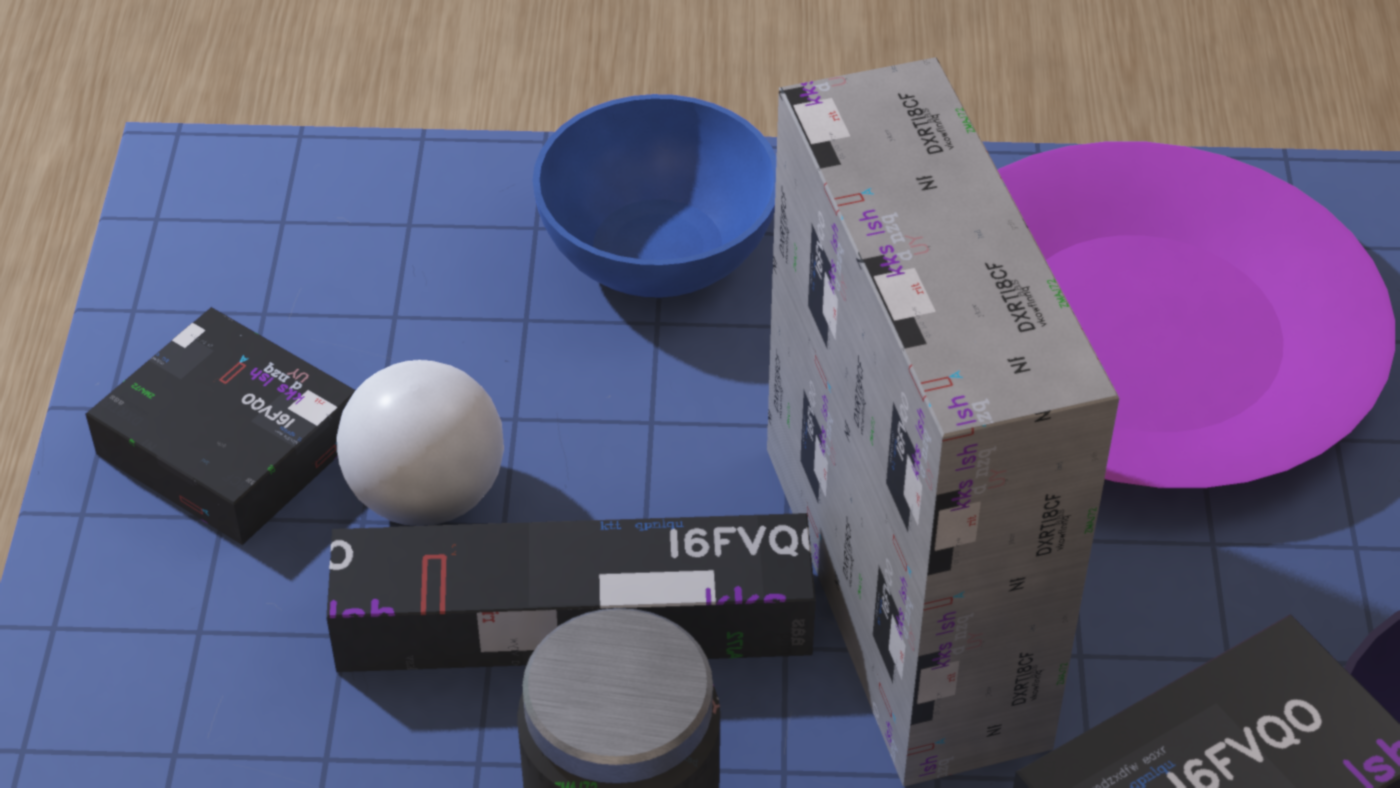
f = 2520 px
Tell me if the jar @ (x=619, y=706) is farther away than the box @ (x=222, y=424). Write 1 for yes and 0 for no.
0
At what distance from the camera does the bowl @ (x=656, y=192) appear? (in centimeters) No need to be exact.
115 cm
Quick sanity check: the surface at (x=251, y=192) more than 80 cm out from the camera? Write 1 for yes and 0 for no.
1
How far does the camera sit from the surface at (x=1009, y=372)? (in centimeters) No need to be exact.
81 cm
